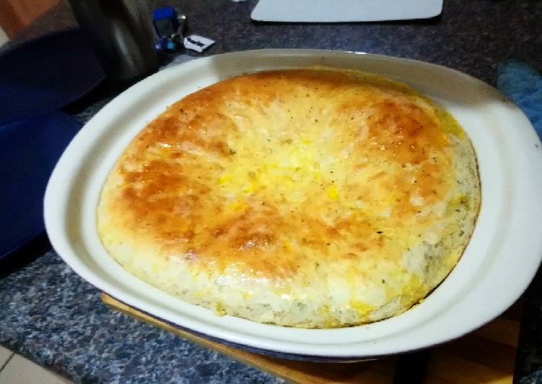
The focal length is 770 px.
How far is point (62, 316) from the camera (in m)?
0.546
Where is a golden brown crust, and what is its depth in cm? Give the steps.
Position in the image: (286, 173)
Endpoints: (105, 196), (468, 144)
Apparent size = sqrt((468 - 105)^2 + (196 - 144)^2) = 367 px
Actual size: about 24.0 cm
Distance = focal length * actual size / apparent size = 770 * 24.0 / 367 = 50.4 cm
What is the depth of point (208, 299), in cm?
46.0
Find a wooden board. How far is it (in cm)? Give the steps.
Position in the image: (428, 366)
Endpoints: (102, 299), (512, 363)
Apparent size = sqrt((512 - 102)^2 + (363 - 299)^2) = 415 px
Actual size: about 24.9 cm
Distance = focal length * actual size / apparent size = 770 * 24.9 / 415 = 46.2 cm
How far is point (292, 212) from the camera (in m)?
0.480
